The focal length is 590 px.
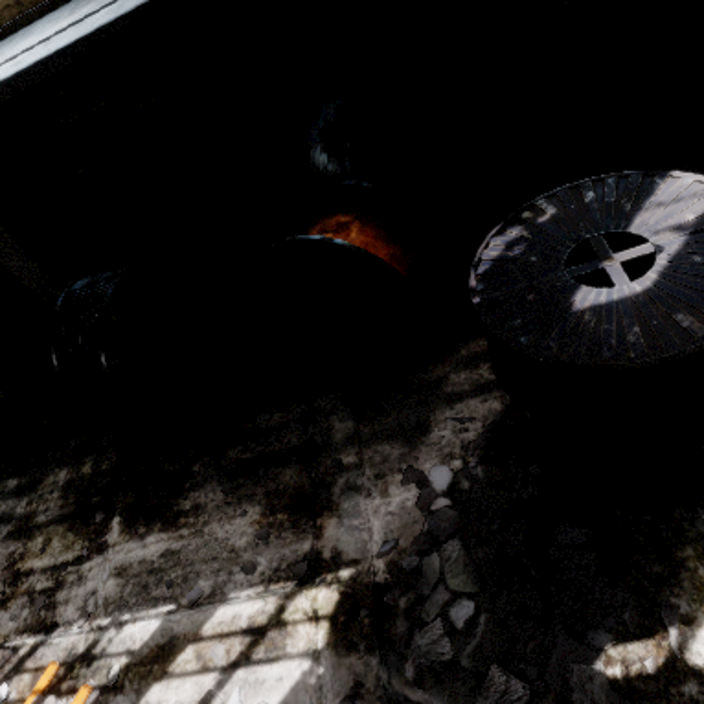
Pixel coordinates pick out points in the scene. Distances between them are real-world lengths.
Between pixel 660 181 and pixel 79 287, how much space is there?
612 centimetres

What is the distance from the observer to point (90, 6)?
7281 millimetres

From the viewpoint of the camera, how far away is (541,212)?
210 inches

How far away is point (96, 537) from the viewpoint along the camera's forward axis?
23.0 feet

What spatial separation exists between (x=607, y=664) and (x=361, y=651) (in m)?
1.96

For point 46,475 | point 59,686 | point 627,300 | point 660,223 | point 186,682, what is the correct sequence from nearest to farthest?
point 627,300 < point 660,223 < point 186,682 < point 59,686 < point 46,475

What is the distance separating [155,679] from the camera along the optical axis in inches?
218

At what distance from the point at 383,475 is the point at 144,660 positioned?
310cm

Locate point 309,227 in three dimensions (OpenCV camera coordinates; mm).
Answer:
(-495, -1375, 6627)

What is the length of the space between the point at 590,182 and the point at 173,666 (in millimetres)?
5949

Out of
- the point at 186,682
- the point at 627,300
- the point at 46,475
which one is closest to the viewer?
the point at 627,300

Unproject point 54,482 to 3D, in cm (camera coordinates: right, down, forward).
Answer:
(-424, 186, 796)

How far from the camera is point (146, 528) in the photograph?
22.4 ft

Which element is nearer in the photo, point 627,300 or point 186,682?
point 627,300

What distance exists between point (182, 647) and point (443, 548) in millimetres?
2821

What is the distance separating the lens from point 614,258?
470cm

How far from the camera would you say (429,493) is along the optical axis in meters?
5.87

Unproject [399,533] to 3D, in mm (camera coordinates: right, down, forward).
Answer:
(449, 1789, 5701)

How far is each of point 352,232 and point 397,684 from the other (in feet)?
13.8

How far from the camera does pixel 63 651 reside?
6.09 m

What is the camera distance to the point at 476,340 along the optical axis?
6.98 metres

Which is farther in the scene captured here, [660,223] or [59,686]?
[59,686]

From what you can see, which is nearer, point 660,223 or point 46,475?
point 660,223
